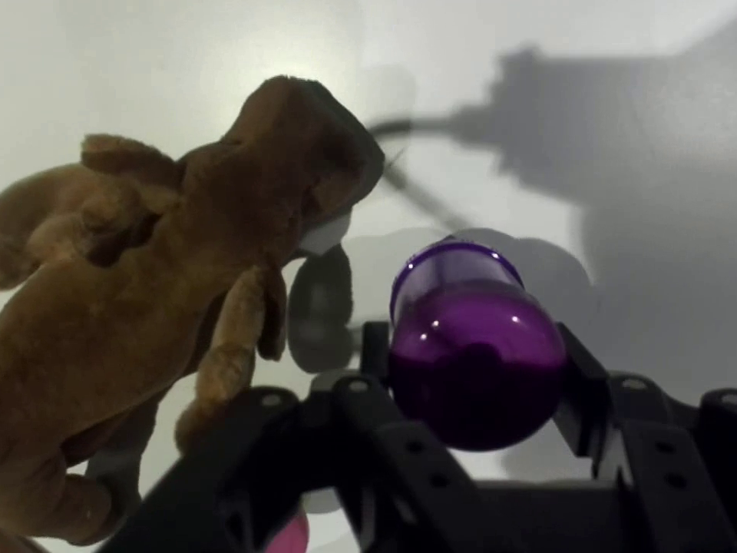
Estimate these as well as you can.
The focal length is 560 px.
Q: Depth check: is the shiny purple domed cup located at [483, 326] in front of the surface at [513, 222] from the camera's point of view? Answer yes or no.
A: Yes
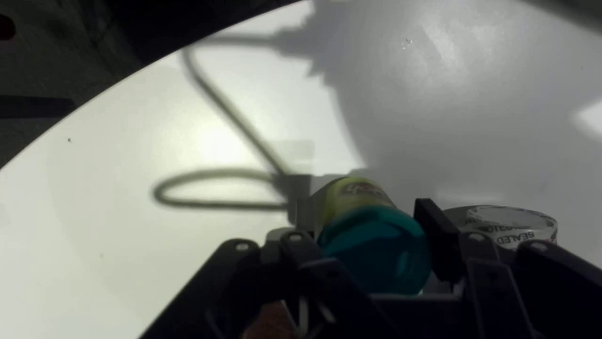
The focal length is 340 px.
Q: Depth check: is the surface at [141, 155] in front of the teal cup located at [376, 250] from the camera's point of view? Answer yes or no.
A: No
